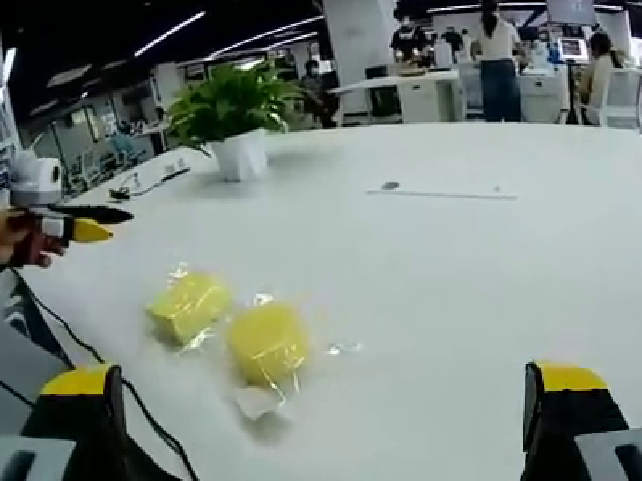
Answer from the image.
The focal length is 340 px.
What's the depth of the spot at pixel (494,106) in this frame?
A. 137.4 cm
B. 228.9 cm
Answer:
B. 228.9 cm
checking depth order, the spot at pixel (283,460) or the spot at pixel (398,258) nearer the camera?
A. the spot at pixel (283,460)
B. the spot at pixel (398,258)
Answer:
A. the spot at pixel (283,460)
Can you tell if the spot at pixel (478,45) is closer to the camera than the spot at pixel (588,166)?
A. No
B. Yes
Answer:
A. No
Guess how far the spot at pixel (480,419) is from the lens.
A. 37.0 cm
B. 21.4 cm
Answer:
B. 21.4 cm
